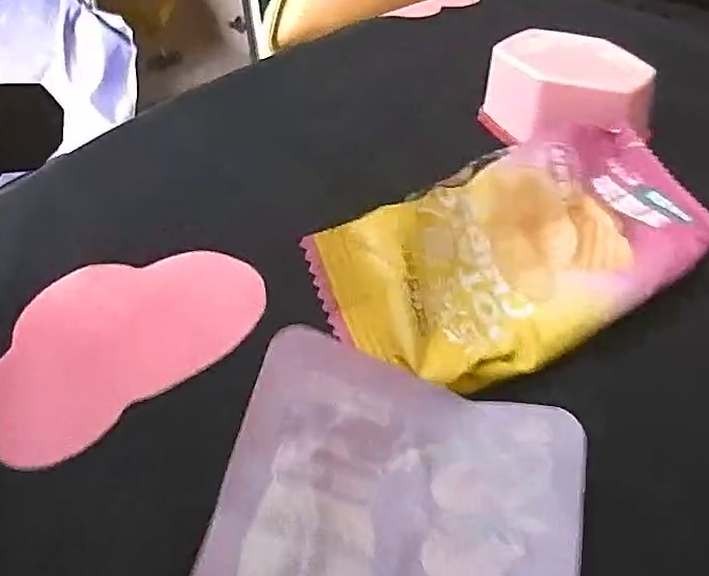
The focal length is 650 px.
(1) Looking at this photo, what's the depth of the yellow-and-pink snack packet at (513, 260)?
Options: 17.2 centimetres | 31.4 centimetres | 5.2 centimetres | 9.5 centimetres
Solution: 17.2 centimetres
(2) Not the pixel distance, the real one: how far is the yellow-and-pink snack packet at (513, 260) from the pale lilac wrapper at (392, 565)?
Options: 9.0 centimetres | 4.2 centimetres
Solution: 9.0 centimetres
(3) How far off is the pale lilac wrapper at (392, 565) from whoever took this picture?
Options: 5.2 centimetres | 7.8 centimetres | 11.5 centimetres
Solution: 11.5 centimetres
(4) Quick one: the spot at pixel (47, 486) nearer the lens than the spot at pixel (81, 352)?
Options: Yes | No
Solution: Yes
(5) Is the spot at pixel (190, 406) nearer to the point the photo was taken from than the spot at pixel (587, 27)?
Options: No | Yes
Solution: Yes
